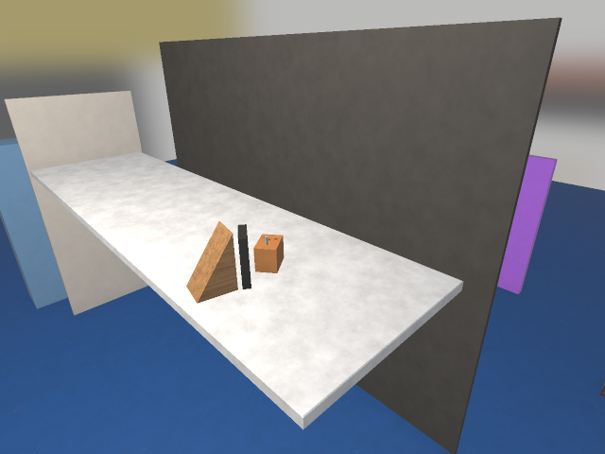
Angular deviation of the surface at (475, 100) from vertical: 0 deg
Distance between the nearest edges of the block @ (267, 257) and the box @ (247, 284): 1.3 centimeters
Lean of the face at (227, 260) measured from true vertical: 0 deg
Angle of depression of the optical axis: 25 deg
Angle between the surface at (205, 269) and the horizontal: 56 deg
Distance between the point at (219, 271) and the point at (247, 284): 7.7 centimeters
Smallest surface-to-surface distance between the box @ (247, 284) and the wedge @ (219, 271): 1.0 centimeters
